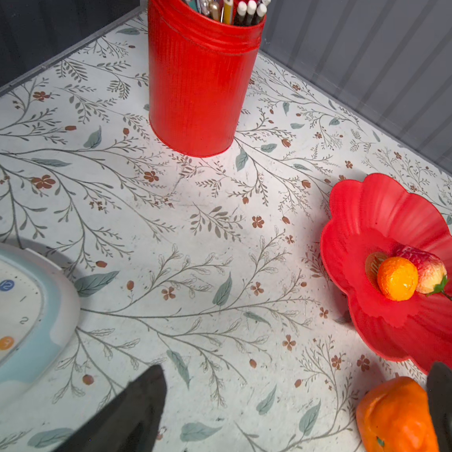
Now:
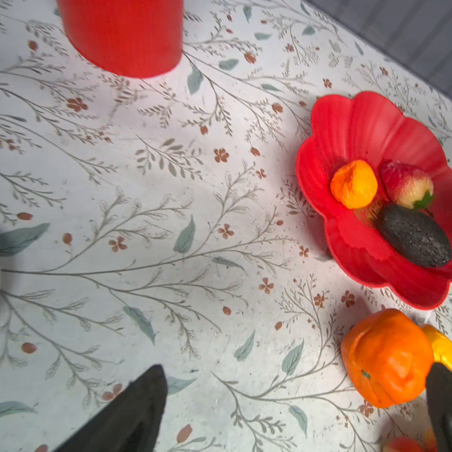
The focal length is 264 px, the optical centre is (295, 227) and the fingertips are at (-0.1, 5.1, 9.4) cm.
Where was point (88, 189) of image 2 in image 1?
[151, 244]
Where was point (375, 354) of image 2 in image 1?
[390, 421]
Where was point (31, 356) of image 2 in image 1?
[89, 387]
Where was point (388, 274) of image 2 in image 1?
[403, 341]
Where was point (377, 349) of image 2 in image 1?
[392, 416]
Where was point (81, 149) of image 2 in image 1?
[150, 212]
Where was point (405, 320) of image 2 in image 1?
[419, 390]
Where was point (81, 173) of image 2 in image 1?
[147, 231]
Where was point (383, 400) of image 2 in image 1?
out of view
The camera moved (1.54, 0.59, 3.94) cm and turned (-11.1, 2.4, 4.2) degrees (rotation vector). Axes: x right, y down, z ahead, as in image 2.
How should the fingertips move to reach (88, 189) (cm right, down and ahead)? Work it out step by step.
In image 1: (151, 244)
Lens distortion: small
With the camera's turn undone = (151, 244) rotated by (11.1, -2.4, -4.2) degrees = (136, 204)
Shift in x = 136 - 88 = 48 px
Pixels from centre = 136 - 295 = -159 px
Depth = (focal length · move right - pixels from centre · move ahead) / shift = (264 · 1.54 - (-159) · 3.94) / 48 = (406.56 - (-626.46)) / 48 = 1033.02 / 48 = 21.5 cm
Right of the camera ≈ -16.9 cm
Down from the camera ≈ -2.9 cm
Offset = (right, down, depth) - fingertips = (-16.9, -2.9, 21.5) - (-0.1, 5.1, 9.4) = (-16.8, -8.0, 12.1) cm
If I closed now, would that point be between the fingertips? no
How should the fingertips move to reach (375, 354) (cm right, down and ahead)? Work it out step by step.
In image 1: (390, 421)
Lens distortion: small, but non-square pixels can throw off triangulation
Depth by eye ≈ 21.5 cm
Right of the camera ≈ 6.5 cm
Down from the camera ≈ 9.6 cm
Offset = (right, down, depth) - fingertips = (6.5, 9.6, 21.5) - (-0.1, 5.1, 9.4) = (6.6, 4.5, 12.1) cm
If I closed now, would that point be between the fingertips? no
